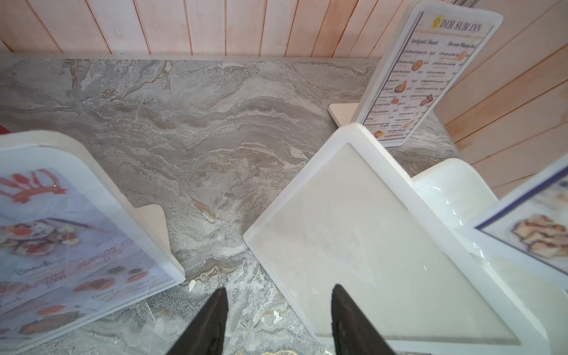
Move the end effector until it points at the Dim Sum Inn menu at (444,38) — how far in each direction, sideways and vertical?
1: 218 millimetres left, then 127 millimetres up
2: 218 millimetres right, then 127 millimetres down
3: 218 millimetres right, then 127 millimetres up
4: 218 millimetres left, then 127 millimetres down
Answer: 3: 218 millimetres right, then 127 millimetres up
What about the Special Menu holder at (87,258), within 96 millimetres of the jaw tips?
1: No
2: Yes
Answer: 1: No
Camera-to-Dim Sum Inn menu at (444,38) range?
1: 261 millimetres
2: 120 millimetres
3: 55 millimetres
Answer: 1: 261 millimetres
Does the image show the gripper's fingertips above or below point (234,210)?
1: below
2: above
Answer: 1: below
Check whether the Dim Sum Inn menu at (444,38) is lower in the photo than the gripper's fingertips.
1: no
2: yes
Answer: 1: no
